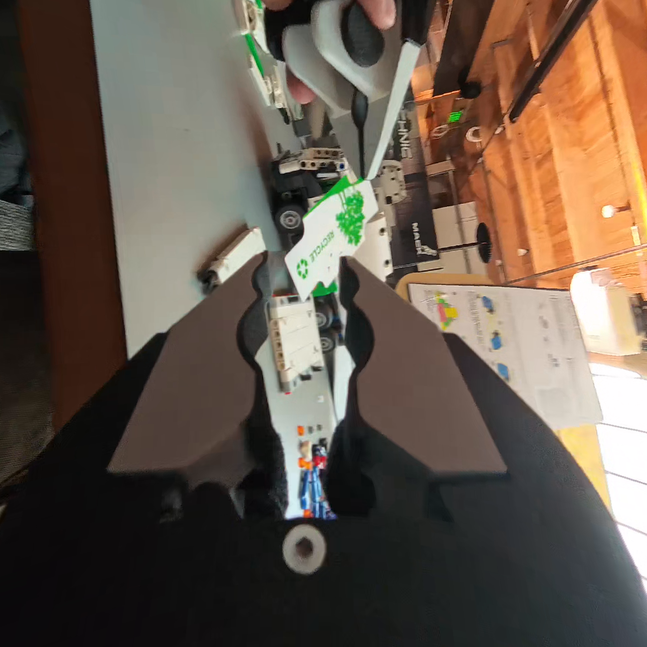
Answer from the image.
Which is the more distant of point 129,294 and point 138,435? Answer in a sentence.

Point 129,294 lies farther out.

What distance is point 347,61 from the camera at? Answer in a sentence.

I'd estimate 16.0cm.

What's the camera's distance to point 550,115? Tell me briefly.

Roughly 446.0cm.

